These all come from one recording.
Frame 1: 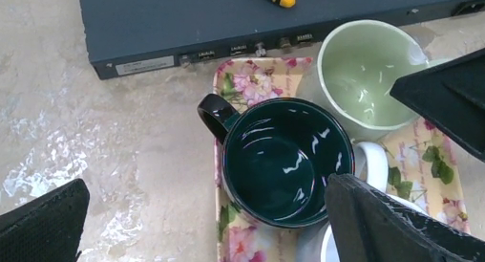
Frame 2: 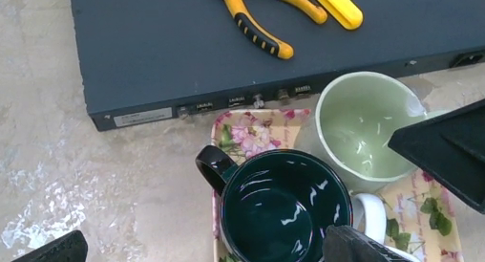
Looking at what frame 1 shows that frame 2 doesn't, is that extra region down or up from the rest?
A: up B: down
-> B: down
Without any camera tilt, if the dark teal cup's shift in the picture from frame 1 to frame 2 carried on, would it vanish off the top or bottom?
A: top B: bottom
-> B: bottom
